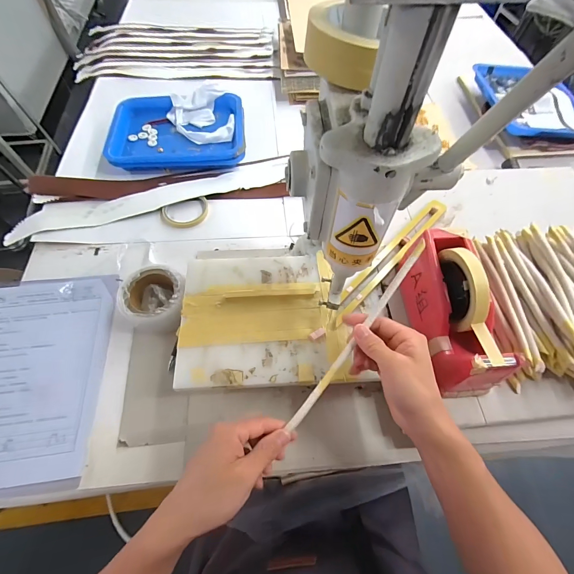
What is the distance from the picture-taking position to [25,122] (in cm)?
143.4

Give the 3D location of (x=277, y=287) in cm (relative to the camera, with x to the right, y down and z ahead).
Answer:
(-1.4, 0.1, 47.1)

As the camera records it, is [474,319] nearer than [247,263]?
Yes

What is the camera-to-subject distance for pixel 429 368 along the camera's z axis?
1.066 ft

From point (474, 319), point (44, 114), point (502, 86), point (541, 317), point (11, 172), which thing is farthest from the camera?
point (44, 114)

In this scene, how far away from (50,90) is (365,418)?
212.9 cm

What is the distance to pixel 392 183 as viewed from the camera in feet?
0.74

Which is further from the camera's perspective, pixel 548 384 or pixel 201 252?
pixel 201 252

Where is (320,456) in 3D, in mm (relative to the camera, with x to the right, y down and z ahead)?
(45, 226, 418)

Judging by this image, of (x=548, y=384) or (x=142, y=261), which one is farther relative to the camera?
(x=142, y=261)

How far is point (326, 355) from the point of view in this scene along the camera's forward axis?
42.4cm

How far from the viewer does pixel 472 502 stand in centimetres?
29.9

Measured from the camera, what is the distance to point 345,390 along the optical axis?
1.527 feet

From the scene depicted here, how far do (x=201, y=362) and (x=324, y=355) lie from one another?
0.16 m

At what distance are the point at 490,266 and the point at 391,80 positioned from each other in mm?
344

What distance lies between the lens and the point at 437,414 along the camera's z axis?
0.31 meters

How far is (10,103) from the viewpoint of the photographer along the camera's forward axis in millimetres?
1364

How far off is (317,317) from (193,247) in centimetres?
27.3

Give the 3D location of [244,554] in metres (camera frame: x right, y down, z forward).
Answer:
(-0.066, 0.420, 0.494)

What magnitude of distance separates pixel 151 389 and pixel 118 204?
36.9 cm

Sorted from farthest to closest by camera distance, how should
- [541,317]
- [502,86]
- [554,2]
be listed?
[554,2], [502,86], [541,317]

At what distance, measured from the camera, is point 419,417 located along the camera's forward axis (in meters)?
0.31

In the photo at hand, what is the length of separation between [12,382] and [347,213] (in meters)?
0.52
